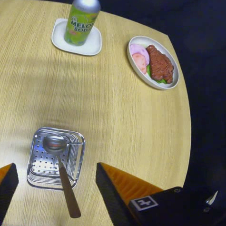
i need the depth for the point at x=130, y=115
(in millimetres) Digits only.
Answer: 394
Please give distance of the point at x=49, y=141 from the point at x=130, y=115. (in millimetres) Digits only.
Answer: 211
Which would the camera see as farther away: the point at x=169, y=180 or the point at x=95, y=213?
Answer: point at x=169, y=180
